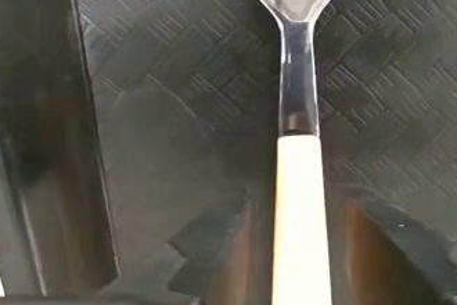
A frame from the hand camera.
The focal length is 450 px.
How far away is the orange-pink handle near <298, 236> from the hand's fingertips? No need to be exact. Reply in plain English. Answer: Right now, the orange-pink handle near <298, 236> is 1 cm from the gripper tips.
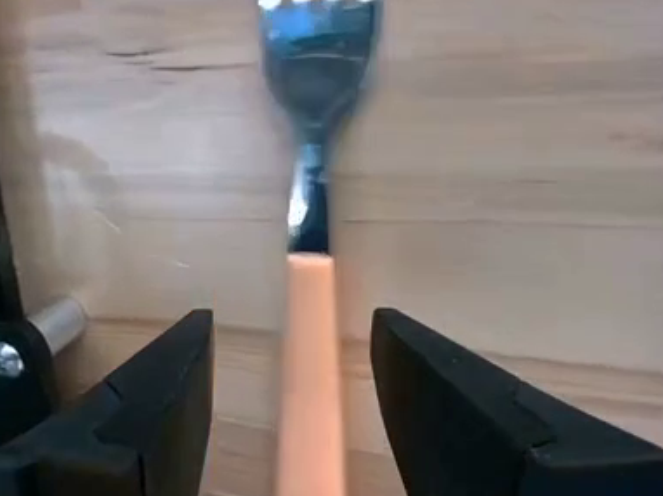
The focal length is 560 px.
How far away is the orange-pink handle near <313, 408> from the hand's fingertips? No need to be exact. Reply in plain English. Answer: Right now, the orange-pink handle near <313, 408> is 3 cm from the gripper tips.
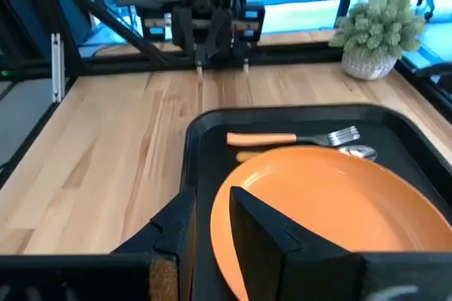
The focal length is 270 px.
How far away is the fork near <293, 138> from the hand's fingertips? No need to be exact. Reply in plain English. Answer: Right now, the fork near <293, 138> is 37 cm from the gripper tips.
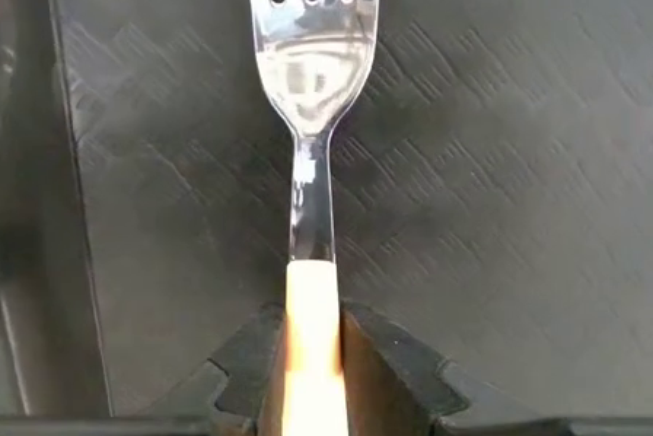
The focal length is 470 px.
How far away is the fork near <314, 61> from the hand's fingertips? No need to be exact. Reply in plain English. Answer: Right now, the fork near <314, 61> is 6 cm from the gripper tips.
